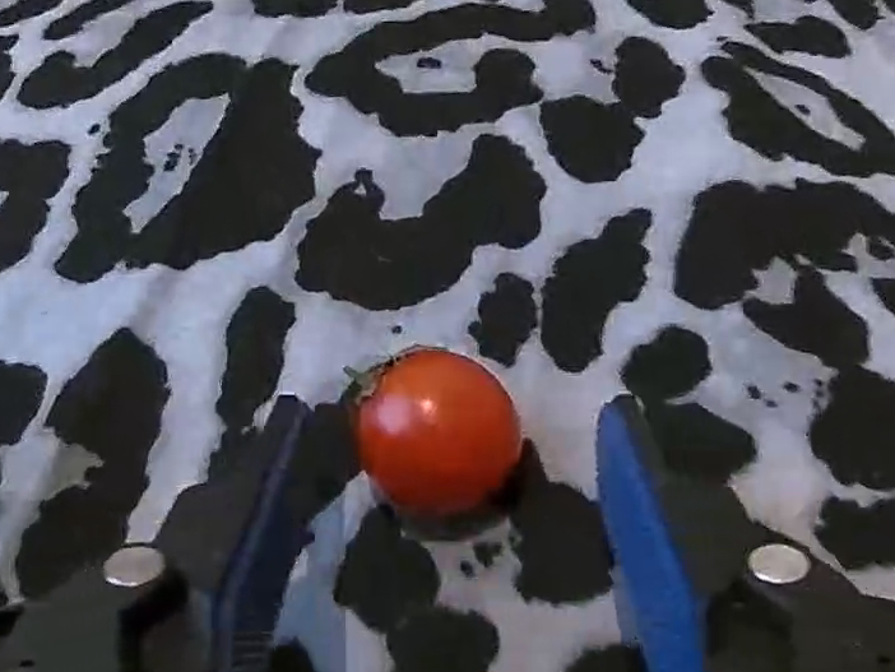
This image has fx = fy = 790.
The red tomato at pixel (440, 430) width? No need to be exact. about 3 cm
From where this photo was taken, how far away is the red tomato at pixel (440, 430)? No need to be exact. about 12 cm
